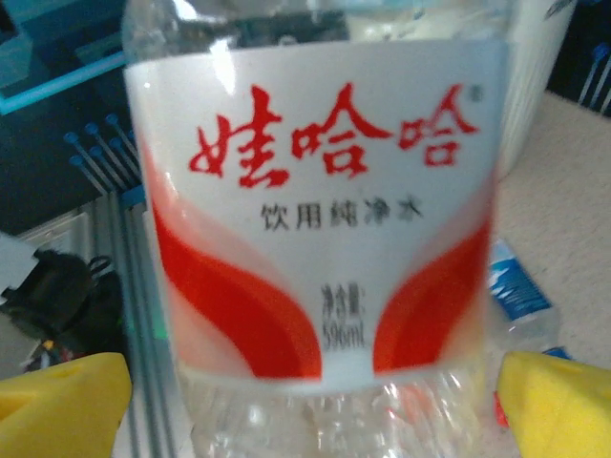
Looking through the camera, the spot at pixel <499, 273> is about 374 millimeters away.
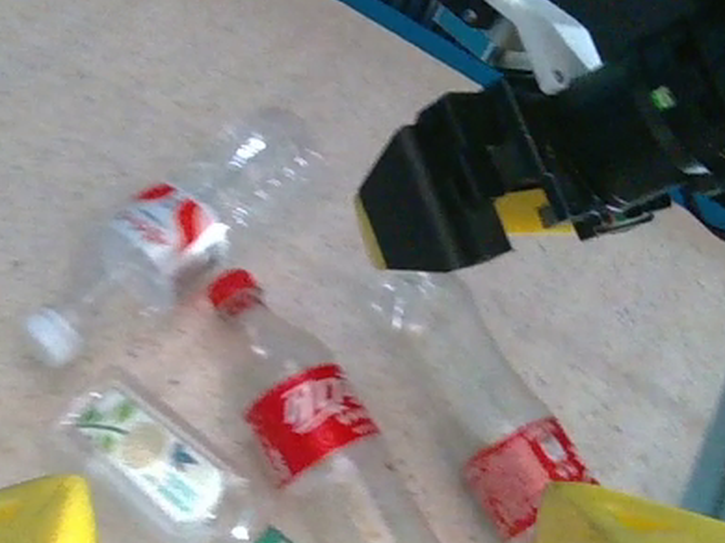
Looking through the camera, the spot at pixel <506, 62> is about 330 millimeters away.
